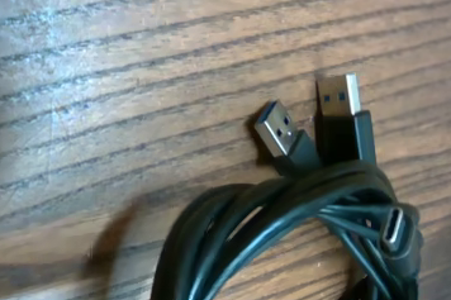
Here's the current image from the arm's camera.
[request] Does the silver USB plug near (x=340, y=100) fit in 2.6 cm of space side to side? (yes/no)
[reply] Yes.
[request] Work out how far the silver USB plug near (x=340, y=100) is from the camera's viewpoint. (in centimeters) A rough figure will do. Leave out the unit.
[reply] 13
